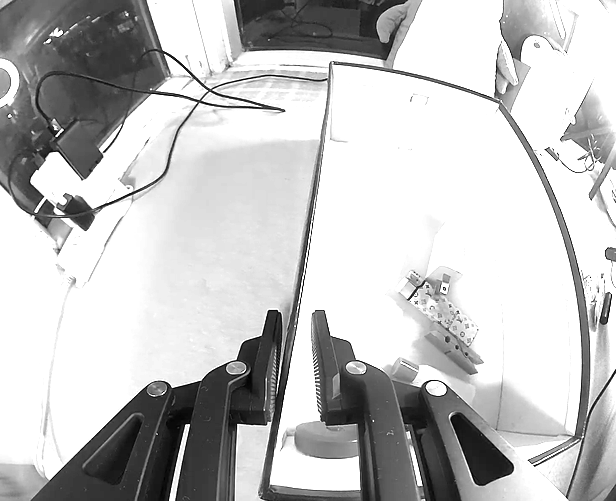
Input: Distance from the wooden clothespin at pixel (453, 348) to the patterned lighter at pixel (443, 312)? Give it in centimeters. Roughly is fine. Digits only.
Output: 3
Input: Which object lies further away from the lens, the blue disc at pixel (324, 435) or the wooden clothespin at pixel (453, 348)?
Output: wooden clothespin
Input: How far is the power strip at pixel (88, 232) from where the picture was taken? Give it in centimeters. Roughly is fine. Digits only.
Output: 21
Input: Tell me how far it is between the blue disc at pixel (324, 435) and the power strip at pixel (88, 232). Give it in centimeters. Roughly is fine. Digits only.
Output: 29
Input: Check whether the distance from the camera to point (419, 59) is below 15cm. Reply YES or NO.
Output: NO
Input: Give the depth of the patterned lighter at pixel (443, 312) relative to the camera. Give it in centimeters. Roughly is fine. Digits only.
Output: 18
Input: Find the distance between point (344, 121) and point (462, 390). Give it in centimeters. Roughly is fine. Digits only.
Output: 29
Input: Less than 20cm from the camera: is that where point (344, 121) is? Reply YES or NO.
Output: NO
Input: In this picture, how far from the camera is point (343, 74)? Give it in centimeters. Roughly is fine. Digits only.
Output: 21
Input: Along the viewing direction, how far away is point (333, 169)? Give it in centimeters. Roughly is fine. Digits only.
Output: 26
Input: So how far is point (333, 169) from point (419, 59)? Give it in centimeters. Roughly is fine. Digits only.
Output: 21
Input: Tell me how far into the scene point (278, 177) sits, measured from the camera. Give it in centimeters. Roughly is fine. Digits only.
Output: 26
